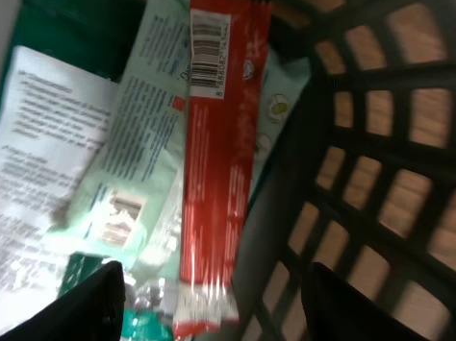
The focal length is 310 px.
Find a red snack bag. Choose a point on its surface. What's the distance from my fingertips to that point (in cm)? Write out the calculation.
Where the fingertips would meet: at (208, 279), depth ≈ 9.5 cm
Red snack bag: at (230, 19), depth ≈ 12.0 cm
Ahead = object depth - fingertip depth = 12.0 - 9.5 = 2.5 cm
Right of the fingertips ≈ 0.8 cm
Down from the fingertips ≈ -9.1 cm
Total distance = sqrt(ahead^2 + right^2 + down^2) = sqrt(2.5^2 + 0.8^2 + (-9.1)^2) = 9.5 cm
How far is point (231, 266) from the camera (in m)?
0.141
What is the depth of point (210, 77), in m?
0.122
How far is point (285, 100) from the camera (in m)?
0.138
